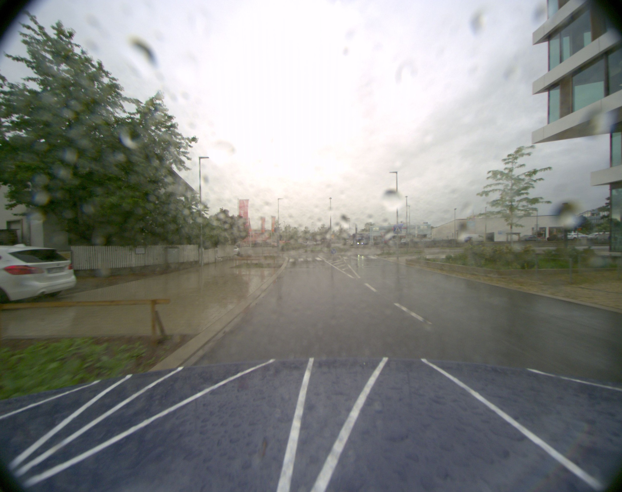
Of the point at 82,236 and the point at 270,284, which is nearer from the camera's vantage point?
the point at 270,284

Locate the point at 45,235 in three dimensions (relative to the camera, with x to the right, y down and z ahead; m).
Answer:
(-14.23, -0.68, 11.67)

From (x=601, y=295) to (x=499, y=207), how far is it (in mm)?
6725

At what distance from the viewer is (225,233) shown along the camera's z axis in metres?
24.3

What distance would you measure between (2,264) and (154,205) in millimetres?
8999

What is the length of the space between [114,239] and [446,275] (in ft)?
58.0

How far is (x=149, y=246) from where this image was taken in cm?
1347

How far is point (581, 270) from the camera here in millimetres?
8940

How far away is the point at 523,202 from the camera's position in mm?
11995

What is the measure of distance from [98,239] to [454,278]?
751 inches

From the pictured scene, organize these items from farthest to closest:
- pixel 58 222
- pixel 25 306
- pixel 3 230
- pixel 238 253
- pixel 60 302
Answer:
pixel 238 253 → pixel 3 230 → pixel 58 222 → pixel 60 302 → pixel 25 306

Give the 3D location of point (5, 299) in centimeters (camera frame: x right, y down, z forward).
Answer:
(-705, 116, 502)

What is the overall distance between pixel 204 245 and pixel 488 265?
18.0 meters

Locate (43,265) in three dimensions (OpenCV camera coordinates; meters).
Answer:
(-6.94, 0.45, 5.64)

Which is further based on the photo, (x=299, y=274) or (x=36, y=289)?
(x=299, y=274)

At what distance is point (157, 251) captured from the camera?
13201 mm

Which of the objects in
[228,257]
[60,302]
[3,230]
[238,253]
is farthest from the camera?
[238,253]

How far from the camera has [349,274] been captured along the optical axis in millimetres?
11522

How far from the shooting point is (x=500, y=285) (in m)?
7.68

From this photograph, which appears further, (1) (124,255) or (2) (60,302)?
(1) (124,255)

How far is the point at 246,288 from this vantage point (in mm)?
8761

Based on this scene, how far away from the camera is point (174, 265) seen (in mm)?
13742

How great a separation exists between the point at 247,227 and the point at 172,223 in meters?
11.7
